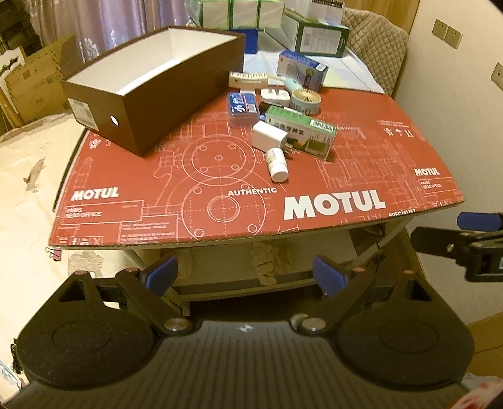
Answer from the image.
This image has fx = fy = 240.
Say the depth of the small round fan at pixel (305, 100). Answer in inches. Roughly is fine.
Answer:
around 17 in
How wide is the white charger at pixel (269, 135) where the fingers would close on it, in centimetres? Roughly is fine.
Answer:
around 5 cm
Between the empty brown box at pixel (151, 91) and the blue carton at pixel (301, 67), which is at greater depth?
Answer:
the blue carton
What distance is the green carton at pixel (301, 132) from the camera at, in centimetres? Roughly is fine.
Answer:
around 35 cm
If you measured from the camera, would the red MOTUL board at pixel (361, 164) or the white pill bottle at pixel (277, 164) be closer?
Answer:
the white pill bottle
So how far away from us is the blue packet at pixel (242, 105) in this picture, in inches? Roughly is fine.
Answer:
around 16 in
